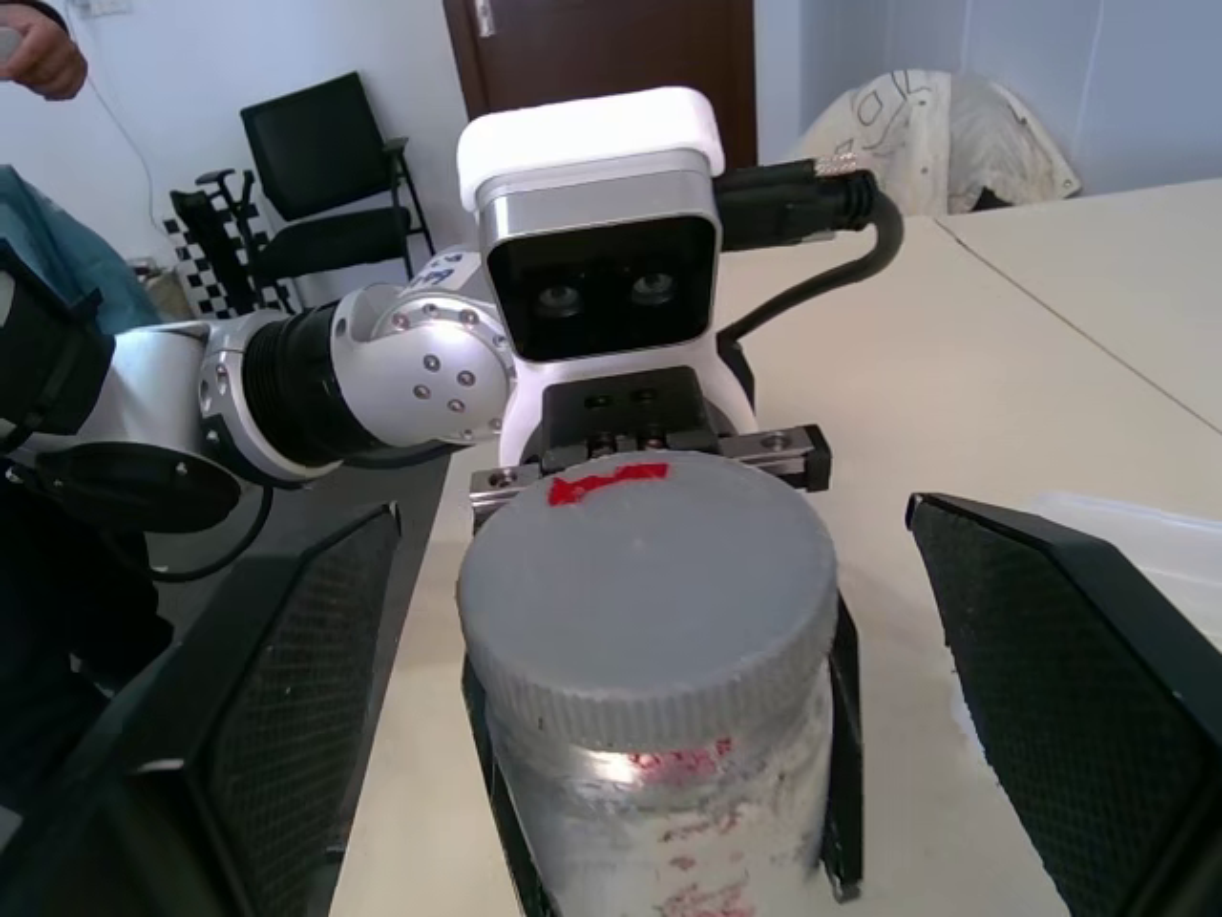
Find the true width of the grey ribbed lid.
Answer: Somewhere near 43 millimeters.
